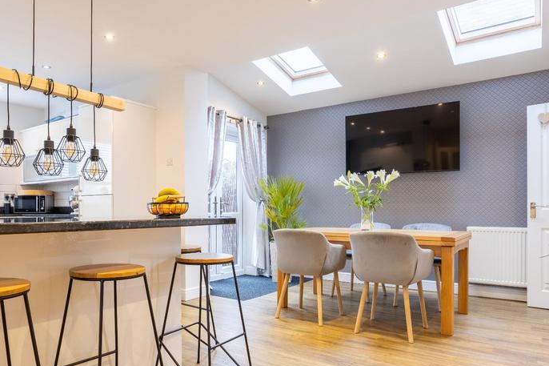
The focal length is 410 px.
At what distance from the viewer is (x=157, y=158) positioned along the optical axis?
4.64m

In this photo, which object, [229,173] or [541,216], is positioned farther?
[229,173]

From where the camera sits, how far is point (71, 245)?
74.2 inches

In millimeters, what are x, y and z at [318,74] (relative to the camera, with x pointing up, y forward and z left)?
(1432, 5646, -564)

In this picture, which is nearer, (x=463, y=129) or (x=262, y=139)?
(x=463, y=129)

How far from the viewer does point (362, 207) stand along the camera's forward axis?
3962mm

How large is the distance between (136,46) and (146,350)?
9.39 ft

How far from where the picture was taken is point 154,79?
4706 mm

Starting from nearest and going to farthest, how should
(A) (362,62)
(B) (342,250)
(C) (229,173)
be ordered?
(B) (342,250)
(A) (362,62)
(C) (229,173)

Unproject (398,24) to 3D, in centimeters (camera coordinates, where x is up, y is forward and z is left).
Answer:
(154, 430, -120)

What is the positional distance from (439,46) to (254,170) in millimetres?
2764

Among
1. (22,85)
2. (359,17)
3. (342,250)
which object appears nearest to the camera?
(22,85)

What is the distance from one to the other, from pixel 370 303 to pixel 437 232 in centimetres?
109

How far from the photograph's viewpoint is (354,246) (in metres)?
3.51

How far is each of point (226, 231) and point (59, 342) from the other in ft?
13.7

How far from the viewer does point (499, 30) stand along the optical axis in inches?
185

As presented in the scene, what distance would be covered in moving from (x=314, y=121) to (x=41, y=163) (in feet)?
15.0

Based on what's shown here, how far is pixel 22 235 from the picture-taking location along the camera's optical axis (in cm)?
169

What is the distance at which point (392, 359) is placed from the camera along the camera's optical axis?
110 inches

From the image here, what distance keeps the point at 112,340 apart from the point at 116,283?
365 millimetres

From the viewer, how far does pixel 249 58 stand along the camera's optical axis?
170 inches

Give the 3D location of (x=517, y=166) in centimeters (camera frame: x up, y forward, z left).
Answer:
(17, 489, -267)

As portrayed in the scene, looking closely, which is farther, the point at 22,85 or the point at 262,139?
the point at 262,139
